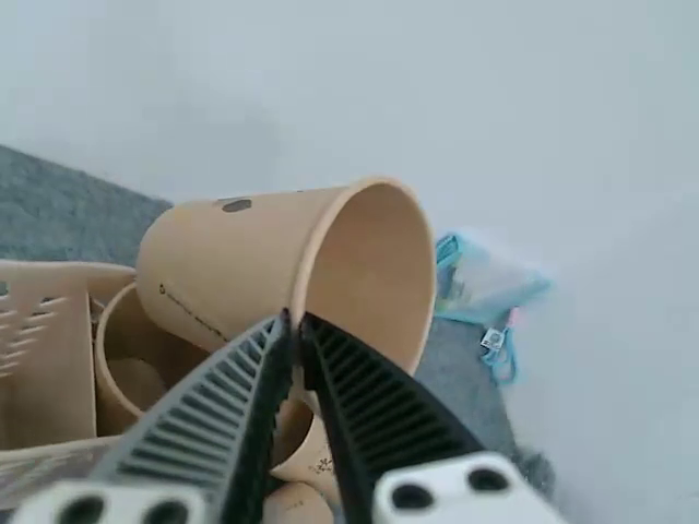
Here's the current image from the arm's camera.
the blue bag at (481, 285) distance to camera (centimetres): 80.6
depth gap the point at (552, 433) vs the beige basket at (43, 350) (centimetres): 54.3
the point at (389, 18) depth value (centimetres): 40.7
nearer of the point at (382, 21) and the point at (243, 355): point at (243, 355)
